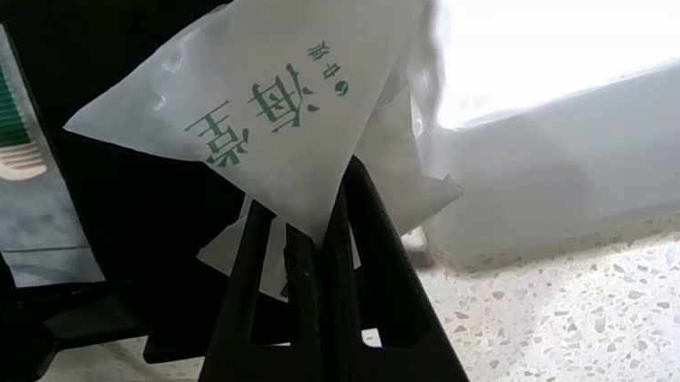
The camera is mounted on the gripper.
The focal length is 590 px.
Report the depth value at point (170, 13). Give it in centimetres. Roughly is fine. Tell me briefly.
In camera coordinates, point (170, 13) has a depth of 17 cm.
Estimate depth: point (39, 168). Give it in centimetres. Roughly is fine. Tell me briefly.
From the lens, point (39, 168) is about 19 cm away.
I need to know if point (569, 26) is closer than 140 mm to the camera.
Nope
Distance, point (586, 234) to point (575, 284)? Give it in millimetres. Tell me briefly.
Point (586, 234) and point (575, 284) are 21 mm apart.
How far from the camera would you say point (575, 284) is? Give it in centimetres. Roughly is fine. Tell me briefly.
Point (575, 284) is at a depth of 23 cm.
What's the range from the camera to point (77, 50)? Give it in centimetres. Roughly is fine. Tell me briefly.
In camera coordinates, point (77, 50) has a depth of 17 cm.
